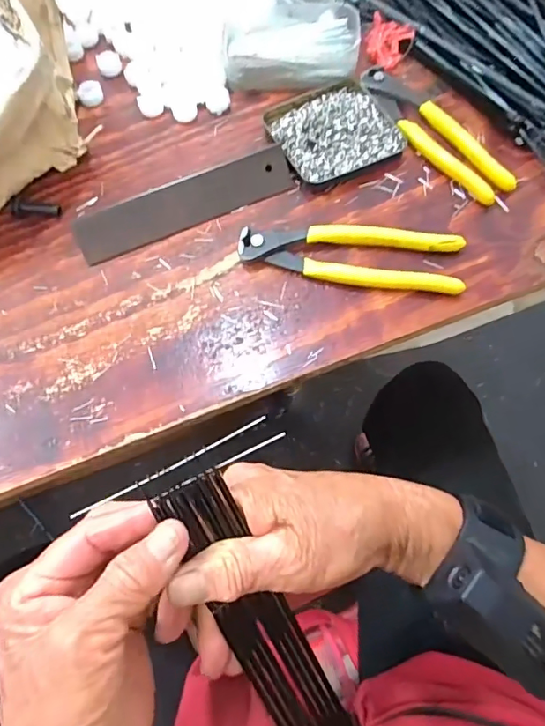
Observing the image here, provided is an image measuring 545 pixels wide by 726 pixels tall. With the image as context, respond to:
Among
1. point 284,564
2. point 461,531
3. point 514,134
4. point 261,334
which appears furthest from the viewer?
point 514,134

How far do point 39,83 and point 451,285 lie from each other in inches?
13.18

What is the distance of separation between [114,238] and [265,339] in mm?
147

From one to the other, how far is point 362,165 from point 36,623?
0.38 m

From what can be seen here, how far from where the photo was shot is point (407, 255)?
15.44 inches

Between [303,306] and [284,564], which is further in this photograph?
[303,306]

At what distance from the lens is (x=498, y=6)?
428mm

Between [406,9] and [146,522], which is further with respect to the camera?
[406,9]

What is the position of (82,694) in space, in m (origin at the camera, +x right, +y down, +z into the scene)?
(-0.072, 0.127, 0.194)

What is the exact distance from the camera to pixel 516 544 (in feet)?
0.86

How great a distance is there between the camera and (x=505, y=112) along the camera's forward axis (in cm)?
41.5

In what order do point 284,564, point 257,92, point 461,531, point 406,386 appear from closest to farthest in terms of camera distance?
point 284,564 → point 461,531 → point 257,92 → point 406,386

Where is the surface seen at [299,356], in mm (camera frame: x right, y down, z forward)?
(19, -5, 368)

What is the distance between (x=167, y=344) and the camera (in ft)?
1.23

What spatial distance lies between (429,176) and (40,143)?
0.32 m

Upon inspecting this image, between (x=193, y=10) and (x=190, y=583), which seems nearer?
(x=190, y=583)

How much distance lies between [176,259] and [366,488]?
239 millimetres

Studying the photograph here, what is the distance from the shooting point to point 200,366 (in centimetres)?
36.6

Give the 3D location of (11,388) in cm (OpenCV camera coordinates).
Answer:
(-18.8, 1.9, 36.6)

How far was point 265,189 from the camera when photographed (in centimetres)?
41.6

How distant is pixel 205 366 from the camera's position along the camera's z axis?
0.37 m

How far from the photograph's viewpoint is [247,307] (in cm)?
38.1

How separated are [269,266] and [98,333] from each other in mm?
138
